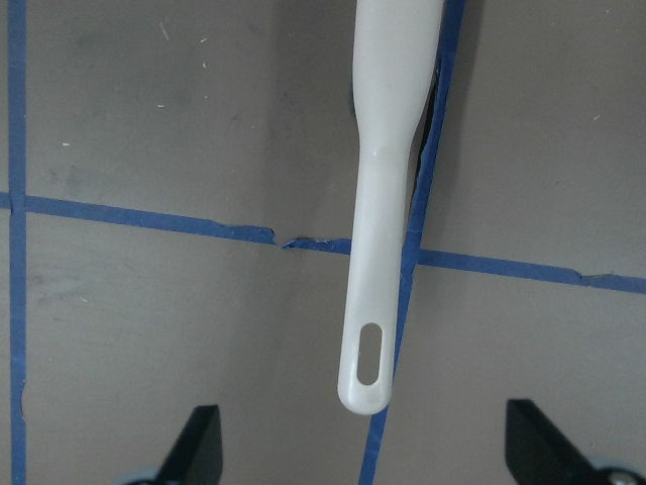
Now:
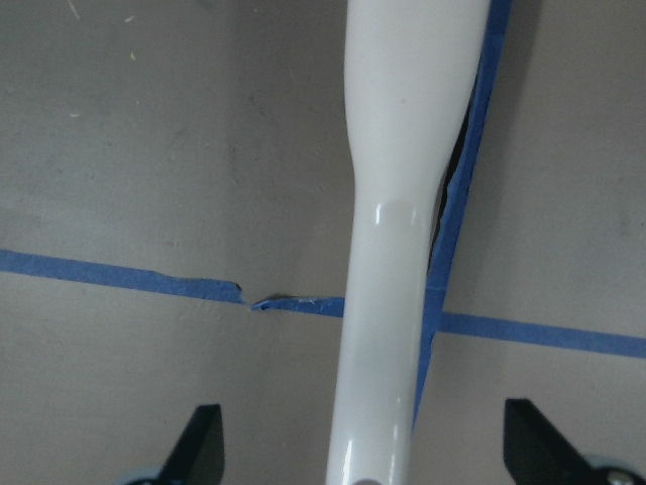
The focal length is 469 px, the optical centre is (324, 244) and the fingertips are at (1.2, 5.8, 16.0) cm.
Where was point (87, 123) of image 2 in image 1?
[169, 112]
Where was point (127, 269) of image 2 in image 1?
[192, 218]
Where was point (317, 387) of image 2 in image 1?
[329, 309]
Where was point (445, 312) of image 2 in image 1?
[422, 249]
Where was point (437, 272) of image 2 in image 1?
[415, 218]
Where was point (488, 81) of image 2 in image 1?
[445, 82]
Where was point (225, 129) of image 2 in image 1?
[266, 116]
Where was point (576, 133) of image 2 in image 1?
[508, 118]
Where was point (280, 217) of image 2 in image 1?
[303, 179]
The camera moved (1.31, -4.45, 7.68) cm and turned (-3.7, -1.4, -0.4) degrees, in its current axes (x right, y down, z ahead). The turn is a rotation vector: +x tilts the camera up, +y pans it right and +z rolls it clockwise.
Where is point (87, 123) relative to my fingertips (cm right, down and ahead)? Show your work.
In image 1: (169, 112)
Lens distortion: small
With the camera's turn undone = (169, 112) rotated by (3.7, 1.4, 0.4) degrees = (180, 79)
Parallax in x = 180 − 87 = 93 px
Pixels from centre = 180 − 324 = -144 px
Depth = (focal length × move right − pixels from centre × move ahead) ÷ parallax = (469 × 1.31 − (-144) × 7.68) ÷ 93 = (614.39 − (-1105.92)) ÷ 93 = 1720.31 ÷ 93 = 18.5 cm
Right of the camera = (x − centre x) × depth ÷ focal length = (87 − 324) × 18.5 ÷ 469 = -9.3 cm
Down from the camera = (y − centre y) × depth ÷ focal length = (123 − 244) × 18.5 ÷ 469 = -4.8 cm
Offset = (right, down, depth) − fingertips = (-9.3, -4.8, 18.5) − (1.2, 5.8, 16.0) = (-10.5, -10.6, 2.5) cm
Between the fingers? no
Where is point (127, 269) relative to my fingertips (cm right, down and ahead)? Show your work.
In image 1: (192, 218)
Lens distortion: small
With the camera's turn undone = (192, 218) rotated by (3.7, 1.4, 0.4) degrees = (204, 187)
Parallax in y = 187 − 269 = -82 px
Pixels from centre = 187 − 244 = -57 px
Depth = (focal length × move down − pixels from centre × move ahead) ÷ parallax = (469 × (-4.45) − (-57) × 7.68) ÷ (-82) = (-2087.05 − (-437.76)) ÷ (-82) = -1649.29 ÷ (-82) = 20.1 cm
Right of the camera = (x − centre x) × depth ÷ focal length = (127 − 324) × 20.1 ÷ 469 = -8.4 cm
Down from the camera = (y − centre y) × depth ÷ focal length = (269 − 244) × 20.1 ÷ 469 = 1.1 cm
Offset = (right, down, depth) − fingertips = (-8.4, 1.1, 20.1) − (1.2, 5.8, 16.0) = (-9.6, -4.7, 4.1) cm
Between the fingers? no
